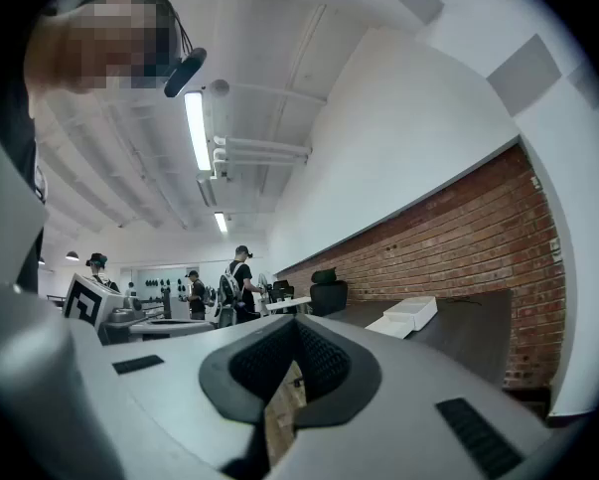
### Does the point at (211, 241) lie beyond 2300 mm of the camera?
yes

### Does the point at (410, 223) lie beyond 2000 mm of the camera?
no

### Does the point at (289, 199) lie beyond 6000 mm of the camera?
no

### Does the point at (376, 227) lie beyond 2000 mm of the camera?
no

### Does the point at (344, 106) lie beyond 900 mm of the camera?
yes

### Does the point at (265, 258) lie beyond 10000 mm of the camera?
no

